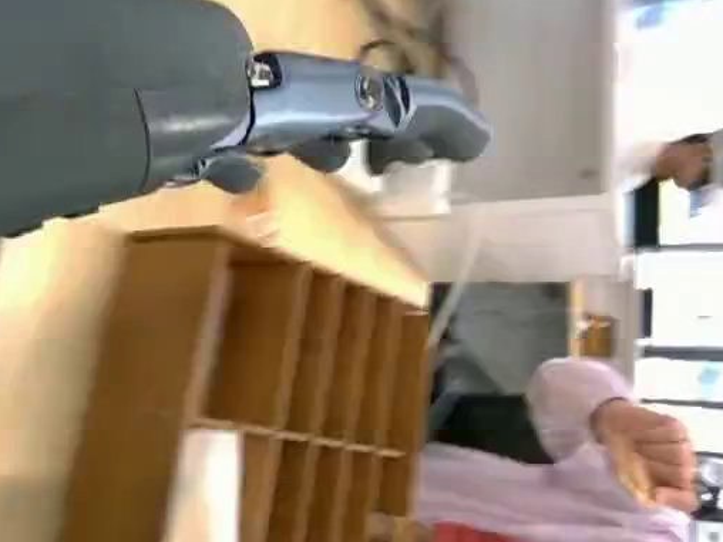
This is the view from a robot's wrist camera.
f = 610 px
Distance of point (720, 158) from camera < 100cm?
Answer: No.
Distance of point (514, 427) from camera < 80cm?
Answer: No.
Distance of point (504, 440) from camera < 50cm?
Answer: No.
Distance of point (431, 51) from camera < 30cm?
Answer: No.
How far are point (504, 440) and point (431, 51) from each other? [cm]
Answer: 68.2cm.
